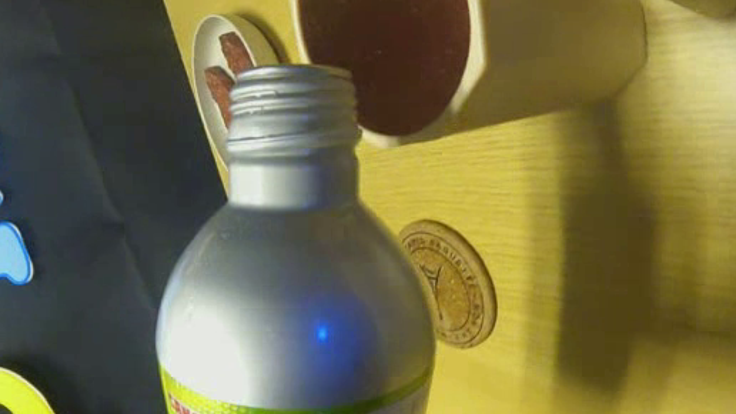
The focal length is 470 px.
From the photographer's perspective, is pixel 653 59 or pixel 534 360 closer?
pixel 653 59

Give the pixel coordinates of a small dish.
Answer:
(228,69)

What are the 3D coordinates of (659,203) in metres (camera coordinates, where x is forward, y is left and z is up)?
(0.171, -0.124, 0.008)

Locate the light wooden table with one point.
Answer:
(728,333)

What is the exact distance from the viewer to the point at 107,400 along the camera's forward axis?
1.984ft

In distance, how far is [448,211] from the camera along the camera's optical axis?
11.27 inches

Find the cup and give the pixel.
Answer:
[469,24]

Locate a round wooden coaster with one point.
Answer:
(447, 283)

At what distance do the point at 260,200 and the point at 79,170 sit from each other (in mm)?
680

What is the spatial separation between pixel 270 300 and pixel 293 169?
2.9 centimetres

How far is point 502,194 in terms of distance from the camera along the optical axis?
9.76 inches

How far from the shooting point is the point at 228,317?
0.254 ft

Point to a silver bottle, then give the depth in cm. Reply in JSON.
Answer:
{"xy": [291, 333], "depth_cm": 7.6}

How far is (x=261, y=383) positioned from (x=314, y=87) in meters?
0.064

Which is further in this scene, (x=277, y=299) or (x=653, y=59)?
(x=653, y=59)

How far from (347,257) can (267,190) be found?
0.021 meters

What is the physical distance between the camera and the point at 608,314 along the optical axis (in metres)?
0.203

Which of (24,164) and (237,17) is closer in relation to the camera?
(237,17)

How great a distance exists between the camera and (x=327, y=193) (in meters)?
0.091

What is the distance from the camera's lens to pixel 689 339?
16.4 centimetres

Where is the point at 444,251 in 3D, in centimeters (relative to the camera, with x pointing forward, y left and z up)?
(29.2, -4.8, -3.1)

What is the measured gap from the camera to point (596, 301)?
20.9cm
